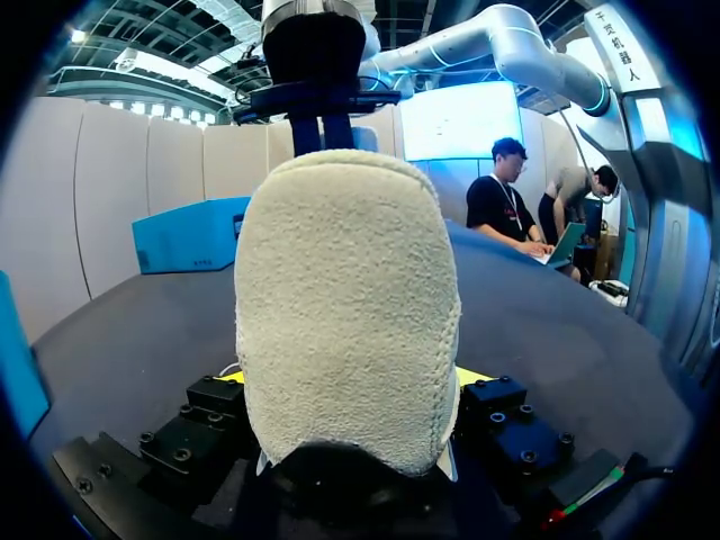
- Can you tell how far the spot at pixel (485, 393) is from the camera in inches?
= 2.5
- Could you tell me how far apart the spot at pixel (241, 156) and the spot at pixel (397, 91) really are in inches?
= 108.7
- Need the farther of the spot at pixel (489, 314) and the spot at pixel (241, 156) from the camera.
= spot at pixel (241, 156)
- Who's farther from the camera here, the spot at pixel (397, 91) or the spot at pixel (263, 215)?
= spot at pixel (397, 91)
